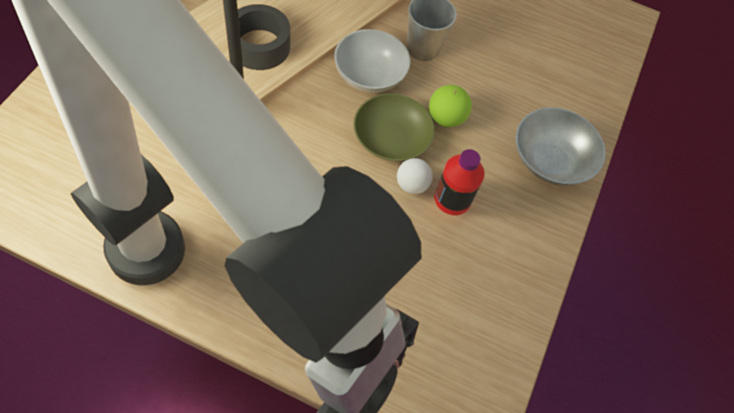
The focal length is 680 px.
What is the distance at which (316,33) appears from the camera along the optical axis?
4.026 feet

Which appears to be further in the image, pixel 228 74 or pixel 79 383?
pixel 79 383

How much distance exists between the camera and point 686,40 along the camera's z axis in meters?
2.571

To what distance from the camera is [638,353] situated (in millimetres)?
1949

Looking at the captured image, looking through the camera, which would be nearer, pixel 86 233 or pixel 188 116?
pixel 188 116

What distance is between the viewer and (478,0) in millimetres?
1331

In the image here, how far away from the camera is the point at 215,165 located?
40.3 cm

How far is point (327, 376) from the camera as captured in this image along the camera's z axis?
1.695ft

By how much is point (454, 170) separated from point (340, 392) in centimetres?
56.1

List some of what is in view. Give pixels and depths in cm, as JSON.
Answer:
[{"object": "bowl", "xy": [372, 60], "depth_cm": 122.6}, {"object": "ball", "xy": [414, 176], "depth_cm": 106.1}, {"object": "cup", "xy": [431, 17], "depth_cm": 123.1}]

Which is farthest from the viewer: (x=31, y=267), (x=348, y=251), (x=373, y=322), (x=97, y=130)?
(x=31, y=267)

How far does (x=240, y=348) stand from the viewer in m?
0.957

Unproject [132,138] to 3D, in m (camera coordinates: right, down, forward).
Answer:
(-0.246, -0.072, 0.712)

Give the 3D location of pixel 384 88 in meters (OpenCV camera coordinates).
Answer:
(0.030, -0.200, 1.156)

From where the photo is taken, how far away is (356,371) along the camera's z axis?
518mm

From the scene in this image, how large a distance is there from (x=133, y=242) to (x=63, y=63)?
0.402 meters

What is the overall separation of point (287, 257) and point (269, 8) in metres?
0.886

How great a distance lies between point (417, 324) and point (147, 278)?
500 millimetres
